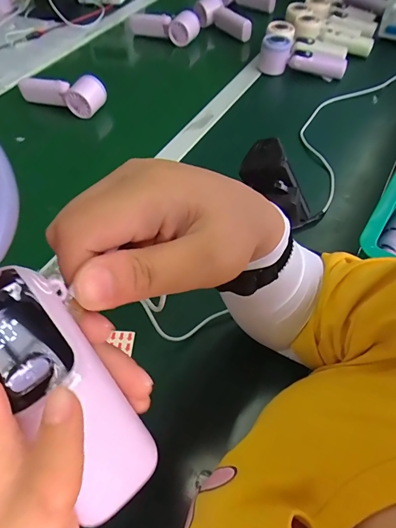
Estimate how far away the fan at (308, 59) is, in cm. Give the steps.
Opposite edges: (260, 51), (346, 68)
Physical span ≈ 17.7 cm
Apparent span = √((346 − 260)² + (68 − 51)²) = 88 px
Focal length ≈ 360 px
Depth = focal length × physical span / apparent span = 360 × 17.7 / 88 = 72.4 cm
